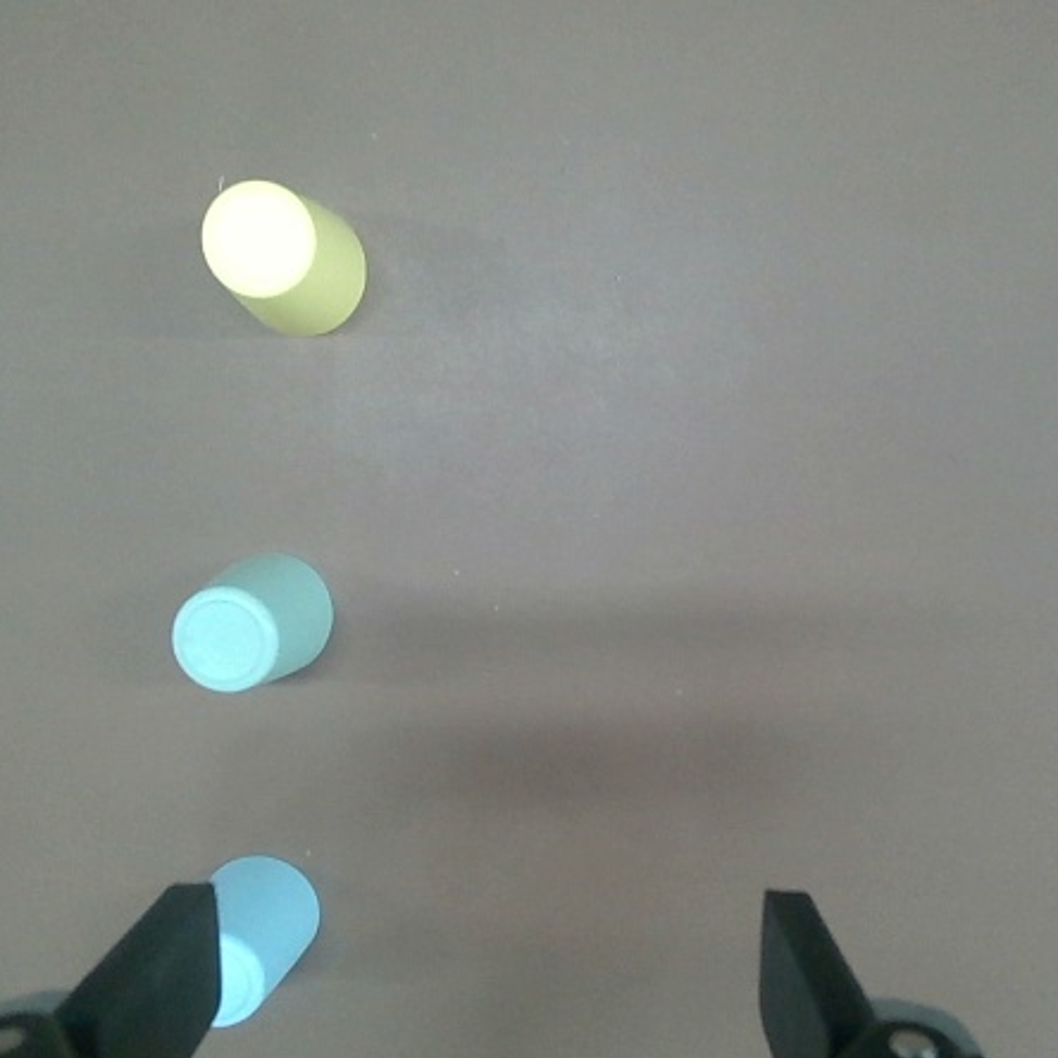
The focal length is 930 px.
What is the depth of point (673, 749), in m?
0.58
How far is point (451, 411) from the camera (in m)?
0.55
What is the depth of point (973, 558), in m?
0.56
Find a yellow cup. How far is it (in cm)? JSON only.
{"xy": [277, 249], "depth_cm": 45.5}
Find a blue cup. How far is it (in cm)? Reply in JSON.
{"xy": [256, 625], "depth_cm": 47.8}
